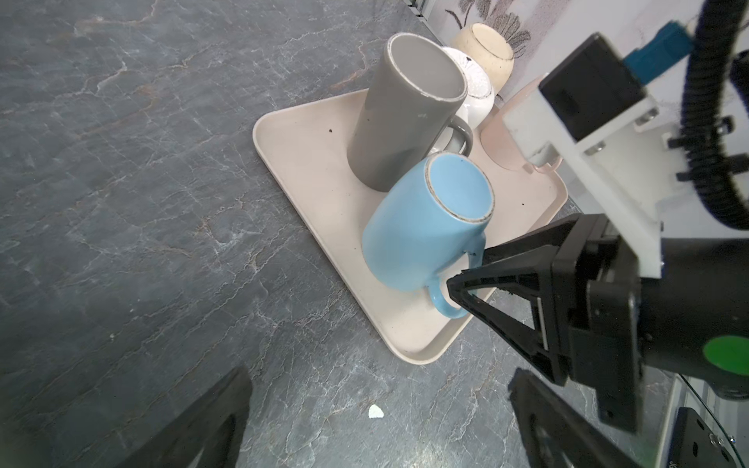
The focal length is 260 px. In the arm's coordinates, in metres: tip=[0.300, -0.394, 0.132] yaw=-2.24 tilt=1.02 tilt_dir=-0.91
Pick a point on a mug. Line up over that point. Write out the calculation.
Mug: at (427, 223)
Going straight down, the gripper lands at: (321, 386)
Error right in the picture ≈ 0.046 m
Error up in the picture ≈ 0.089 m
Picture right, in the arm's axes = (cos(yaw), sin(yaw)) = (cos(-2.24), sin(-2.24)) = (-0.620, -0.784)
Picture up, in the arm's axes = (-sin(yaw), cos(yaw)) = (0.784, -0.620)
Move = error right · picture right + error up · picture up = 0.046 · (-0.620, -0.784) + 0.089 · (0.784, -0.620) = (0.041, -0.091) m
Goal = tip + move = (0.300, -0.394) + (0.041, -0.091) = (0.341, -0.485) m
Distance to move = √(0.041² + (-0.091)²) = 0.100 m
Lined up to begin with (within 0.02 m)? 0.100 ≥ 0.02, so no
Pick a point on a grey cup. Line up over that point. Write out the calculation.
Grey cup: at (417, 91)
Going straight down, the gripper lands at: (321, 386)
Error right in the picture ≈ 0.032 m
Error up in the picture ≈ 0.177 m
Picture right, in the arm's axes = (cos(yaw), sin(yaw)) = (cos(-2.24), sin(-2.24)) = (-0.620, -0.784)
Picture up, in the arm's axes = (-sin(yaw), cos(yaw)) = (0.784, -0.620)
Move = error right · picture right + error up · picture up = 0.032 · (-0.620, -0.784) + 0.177 · (0.784, -0.620) = (0.119, -0.135) m
Goal = tip + move = (0.300, -0.394) + (0.119, -0.135) = (0.419, -0.529) m
Distance to move = √(0.119² + (-0.135)²) = 0.180 m
Lined up to begin with (within 0.02 m)? 0.180 ≥ 0.02, so no
